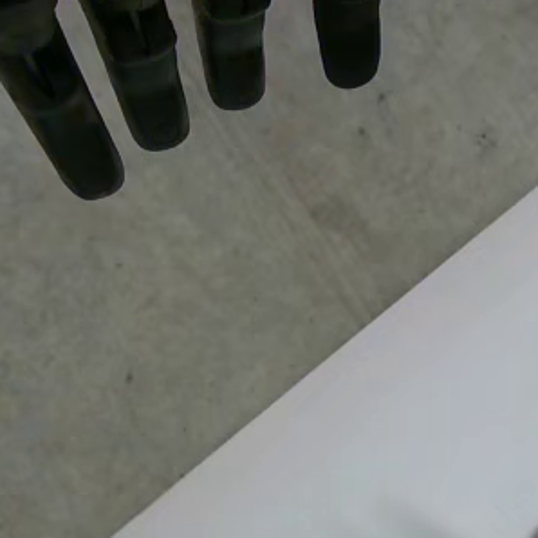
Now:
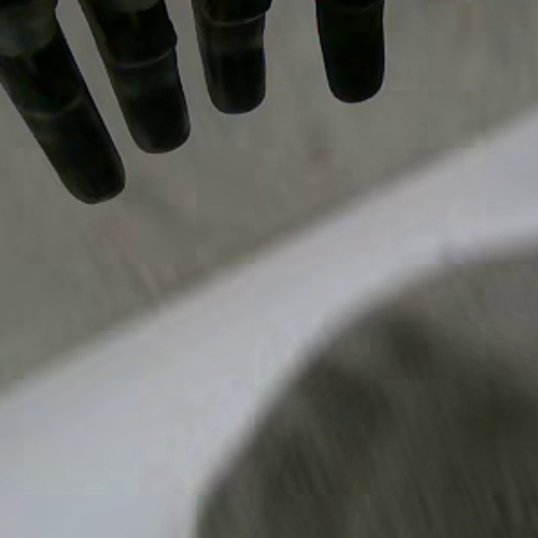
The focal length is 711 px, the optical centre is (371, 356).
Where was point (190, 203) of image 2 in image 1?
[365, 179]
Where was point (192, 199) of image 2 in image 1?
[366, 175]
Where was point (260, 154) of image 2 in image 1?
[421, 121]
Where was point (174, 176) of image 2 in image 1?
[347, 155]
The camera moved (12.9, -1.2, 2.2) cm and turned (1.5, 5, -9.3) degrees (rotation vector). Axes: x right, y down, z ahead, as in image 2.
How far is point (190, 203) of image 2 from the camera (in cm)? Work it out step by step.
Same point in image 1: (365, 179)
Lens distortion: small
With the camera's turn undone = (365, 179) rotated by (-1.5, -5, 9.3) degrees = (330, 194)
Disparity in x = 330 - 190 = 140 px
Pixels from centre = 330 - 371 = -41 px
Depth = (focal length * move right - pixels from centre * move ahead) / disparity = (711 * 12.9 - (-41) * 2.2) / 140 = (9171.9 - (-90.2)) / 140 = 9262.1 / 140 = 66.2 cm
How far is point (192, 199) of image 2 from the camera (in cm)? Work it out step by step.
Same point in image 1: (366, 175)
Lens distortion: small
With the camera's turn undone = (366, 175) rotated by (-1.5, -5, 9.3) degrees = (332, 191)
Disparity in x = 332 - 192 = 140 px
Pixels from centre = 332 - 371 = -39 px
Depth = (focal length * move right - pixels from centre * move ahead) / disparity = (711 * 12.9 - (-39) * 2.2) / 140 = (9171.9 - (-85.8)) / 140 = 9257.7 / 140 = 66.1 cm
